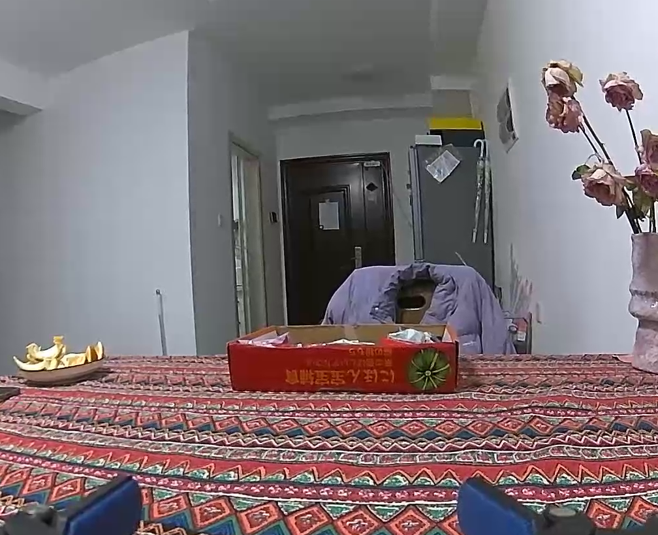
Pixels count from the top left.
Pixel (10, 181) is it farther from camera than the shallow red cardboard box at (343, 367)? Answer in JSON.

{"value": true}

Pixel (220, 318) is it farther from camera than the red patterned cloth at (333, 451)? Answer in JSON.

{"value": true}

Pixel (412, 165) is it farther from camera than pixel (628, 400)? Answer in JSON.

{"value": true}

Pixel (275, 55) is it farther from camera than pixel (63, 93)? Answer in JSON.

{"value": true}

What is the distance between the red patterned cloth at (333, 451) and the shallow red cardboard box at (343, 367), measured point to point in meters? Answer in JSON.

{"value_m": 0.22}

Next, the distance between pixel (242, 208) and pixel (63, 93). Report lengths in meters. Answer in JSON.

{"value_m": 1.89}

what depth is pixel (242, 208) at
Report lengths in meters. Answer in JSON.

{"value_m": 4.30}

What is the distance between pixel (10, 181) and pixel (275, 55), measured point to point in meters? Answer in JSON.

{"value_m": 2.39}

